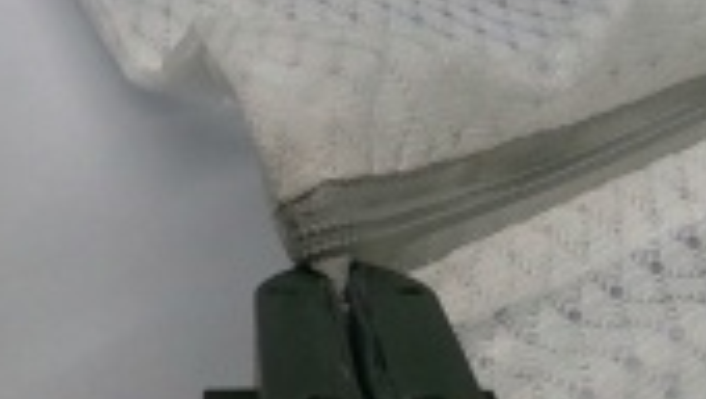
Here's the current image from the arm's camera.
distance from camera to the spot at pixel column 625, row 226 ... 14.9 centimeters
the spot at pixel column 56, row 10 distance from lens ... 19.5 centimeters
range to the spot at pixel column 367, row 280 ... 10.3 centimeters
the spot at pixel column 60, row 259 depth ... 15.4 centimeters
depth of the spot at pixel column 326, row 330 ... 9.2 centimeters
